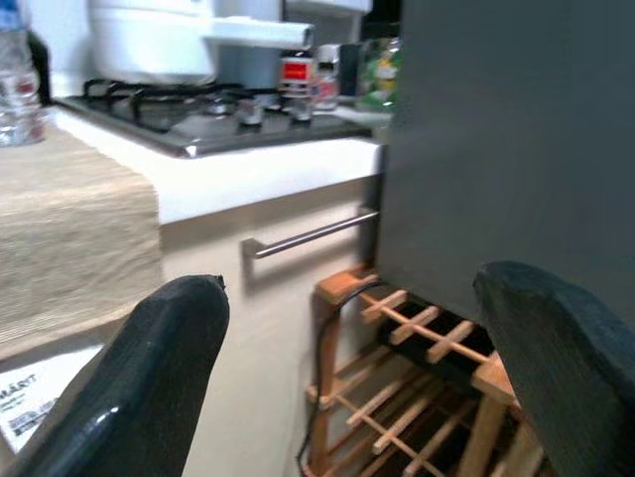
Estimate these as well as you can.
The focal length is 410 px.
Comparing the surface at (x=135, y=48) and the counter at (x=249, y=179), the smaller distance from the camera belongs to the counter at (x=249, y=179).
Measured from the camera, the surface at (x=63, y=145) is 375 mm away.
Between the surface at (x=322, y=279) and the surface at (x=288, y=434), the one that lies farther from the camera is the surface at (x=288, y=434).
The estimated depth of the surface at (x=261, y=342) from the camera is 466 mm.
